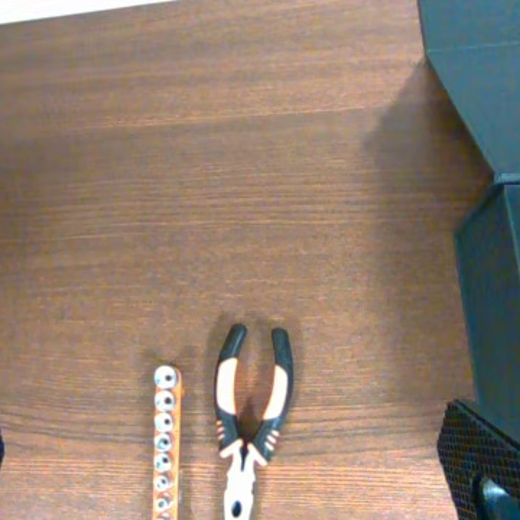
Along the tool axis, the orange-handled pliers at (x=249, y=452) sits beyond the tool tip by 154 millimetres.
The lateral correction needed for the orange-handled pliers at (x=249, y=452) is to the right.
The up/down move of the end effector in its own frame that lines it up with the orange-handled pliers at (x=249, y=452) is 181 millimetres down.
